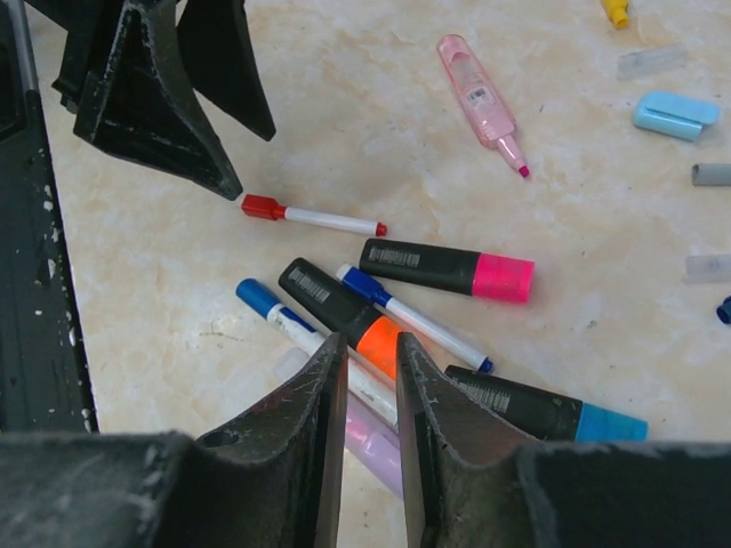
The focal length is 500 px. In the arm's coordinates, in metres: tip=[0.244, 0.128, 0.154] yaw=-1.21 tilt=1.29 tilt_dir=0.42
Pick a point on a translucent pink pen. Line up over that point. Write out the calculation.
Translucent pink pen: pixel (483, 107)
Spot straight below the gripper: (420, 417)
Gap right in the picture ≈ 0.051 m
Gap up in the picture ≈ 0.200 m
Picture right, in the arm's axes = (cos(yaw), sin(yaw)) = (cos(-1.21), sin(-1.21)) = (0.353, -0.936)
Picture up, in the arm's axes = (-sin(yaw), cos(yaw)) = (0.936, 0.353)
Move = gap right × picture right + gap up × picture up = 0.051 × (0.353, -0.936) + 0.200 × (0.936, 0.353) = (0.205, 0.023) m
Goal = tip + move = (0.244, 0.128) + (0.205, 0.023) = (0.449, 0.151) m
Length of the move = √(0.205² + 0.023²) = 0.206 m
Lined up to begin with (within 0.02 m)? 0.206 ≥ 0.02, so no
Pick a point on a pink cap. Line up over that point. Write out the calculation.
Pink cap: pixel (504, 274)
Spot straight below the gripper: (420, 417)
Gap right in the picture ≈ 0.052 m
Gap up in the picture ≈ 0.076 m
Picture right, in the arm's axes = (cos(yaw), sin(yaw)) = (cos(-1.21), sin(-1.21)) = (0.353, -0.936)
Picture up, in the arm's axes = (-sin(yaw), cos(yaw)) = (0.936, 0.353)
Move = gap right × picture right + gap up × picture up = 0.052 × (0.353, -0.936) + 0.076 × (0.936, 0.353) = (0.089, -0.022) m
Goal = tip + move = (0.244, 0.128) + (0.089, -0.022) = (0.333, 0.106) m
Length of the move = √(0.089² + (-0.022)²) = 0.092 m
Lined up to begin with (within 0.02 m)? 0.092 ≥ 0.02, so no
